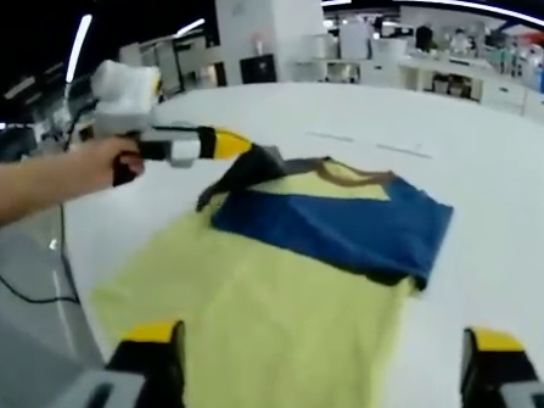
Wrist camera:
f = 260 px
Prompt: Work out whether the blue panel at column 332, row 223 or the yellow T-shirt at column 270, row 308 is the more distant one.
Response: The blue panel

Prompt: Work out whether the surface at column 152, row 283 or the surface at column 273, row 40 is the more distant one.
Response: The surface at column 273, row 40

Prompt: Work out whether the surface at column 179, row 99 or the white table at column 503, row 199 is the more distant one.
Response: The surface at column 179, row 99

Prompt: Work out whether the surface at column 410, row 225 or the surface at column 419, row 35 is the more distant one.
Response: The surface at column 419, row 35

Prompt: At what distance from the camera does the surface at column 201, row 292 appear (m)?
Response: Roughly 0.268 m

Prompt: distance camera the surface at column 388, row 224
[m]
Response: Roughly 0.285 m

Prompt: Between the white table at column 503, row 199 and the yellow T-shirt at column 270, row 308, how far is it (m)?
Response: Roughly 0.375 m

Prompt: How far is the blue panel at column 332, row 223 away from the surface at column 152, row 283 (m)?
Response: Roughly 0.244 m

